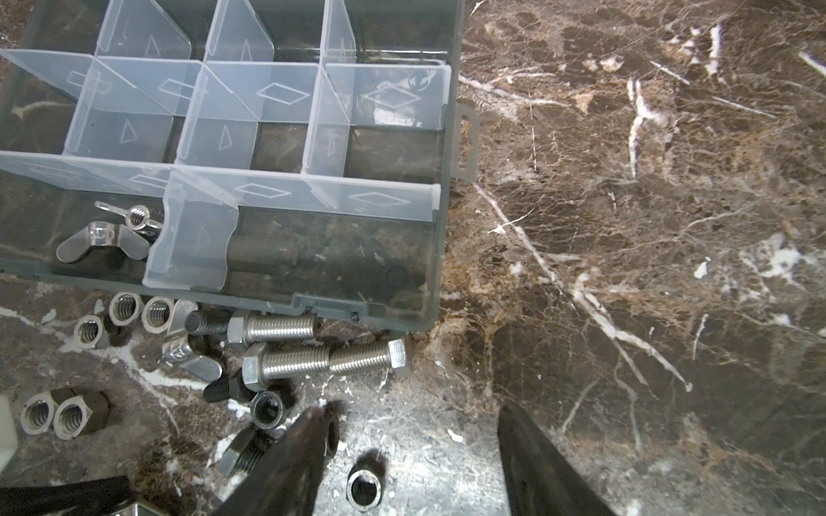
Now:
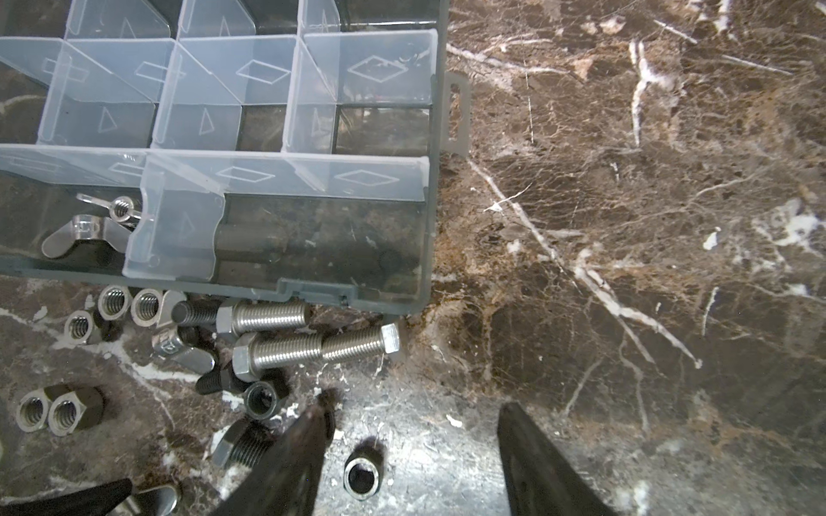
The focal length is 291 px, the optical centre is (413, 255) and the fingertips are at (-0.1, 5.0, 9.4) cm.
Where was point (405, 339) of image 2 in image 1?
[410, 354]
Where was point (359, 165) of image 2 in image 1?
[373, 188]
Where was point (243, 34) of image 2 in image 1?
[266, 59]
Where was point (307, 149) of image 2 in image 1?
[324, 170]
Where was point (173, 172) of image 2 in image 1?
[193, 186]
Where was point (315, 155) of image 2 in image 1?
[333, 178]
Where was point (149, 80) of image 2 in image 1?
[170, 95]
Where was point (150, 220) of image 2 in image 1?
[170, 232]
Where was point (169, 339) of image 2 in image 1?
[179, 347]
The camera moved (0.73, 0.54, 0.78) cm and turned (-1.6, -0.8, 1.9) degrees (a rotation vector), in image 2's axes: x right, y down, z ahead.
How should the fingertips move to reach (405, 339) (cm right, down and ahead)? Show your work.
Same point in image 1: (410, 354)
Lens distortion: small
With the camera's turn undone = (410, 354) rotated by (1.6, 0.8, -1.9) degrees = (417, 345)
Disparity in x = 417 - 405 = 12 px
Pixels from centre = 417 - 413 = 4 px
Depth = (focal length * move right - pixels from centre * move ahead) / disparity = (291 * 0.73 - 4 * 0.78) / 12 = (212.43 - 3.12) / 12 = 209.31 / 12 = 17.4 cm
Right of the camera ~ -0.4 cm
Down from the camera ~ 4.7 cm
From the fingertips = (right, down, depth) - fingertips = (-0.4, 4.7, 17.4) - (-0.1, 5.0, 9.4) = (-0.3, -0.3, 8.0) cm
Between the fingers? no
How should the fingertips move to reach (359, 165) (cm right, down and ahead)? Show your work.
Same point in image 1: (373, 188)
Lens distortion: small
With the camera's turn undone = (373, 188) rotated by (1.6, 0.8, -1.9) degrees = (375, 181)
Disparity in x = 375 - 359 = 16 px
Pixels from centre = 375 - 413 = -38 px
Depth = (focal length * move right - pixels from centre * move ahead) / disparity = (291 * 0.73 - (-38) * 0.78) / 16 = (212.43 - (-29.64)) / 16 = 242.07 / 16 = 15.1 cm
Right of the camera ~ -2.8 cm
Down from the camera ~ -4.4 cm
From the fingertips = (right, down, depth) - fingertips = (-2.8, -4.4, 15.1) - (-0.1, 5.0, 9.4) = (-2.7, -9.4, 5.7) cm
Between the fingers? no
